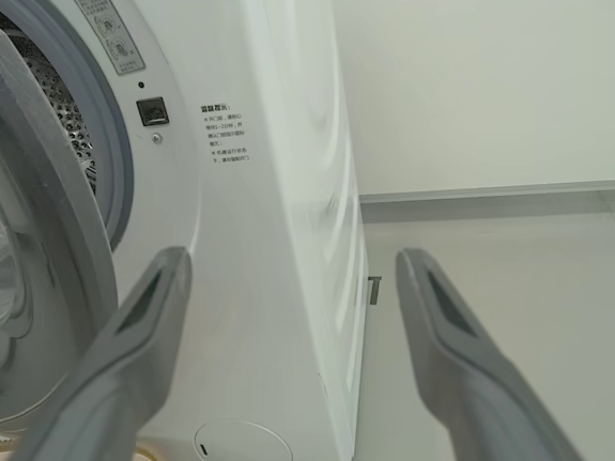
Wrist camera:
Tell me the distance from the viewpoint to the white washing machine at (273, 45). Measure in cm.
34.6 cm
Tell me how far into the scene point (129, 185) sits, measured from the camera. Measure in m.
0.393 m
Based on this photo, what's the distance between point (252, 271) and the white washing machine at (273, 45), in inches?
6.4 in
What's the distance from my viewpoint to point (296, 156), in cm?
39.1 cm
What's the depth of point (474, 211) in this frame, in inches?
40.1 in
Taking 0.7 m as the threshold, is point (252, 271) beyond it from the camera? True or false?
false
